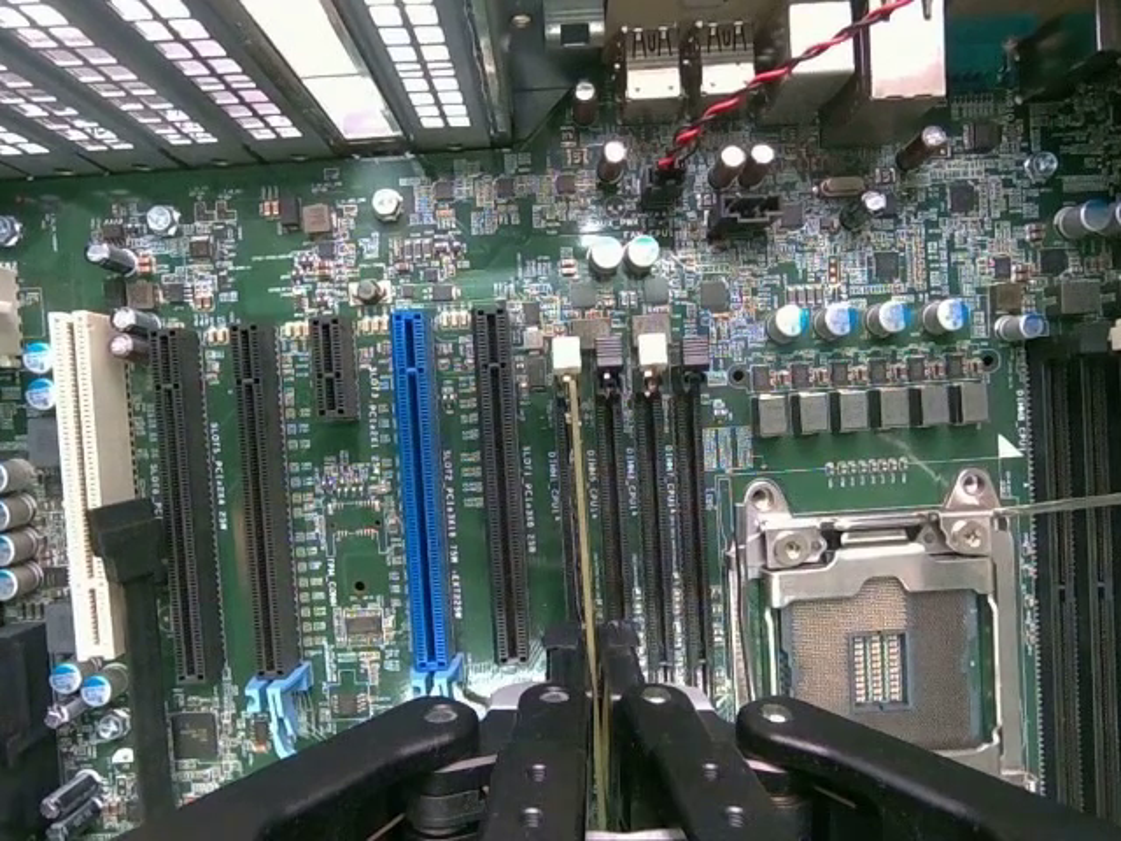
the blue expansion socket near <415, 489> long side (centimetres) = 9.1
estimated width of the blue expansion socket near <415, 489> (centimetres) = 1.1
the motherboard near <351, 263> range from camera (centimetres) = 18.1
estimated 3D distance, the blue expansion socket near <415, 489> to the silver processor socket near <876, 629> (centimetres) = 12.6
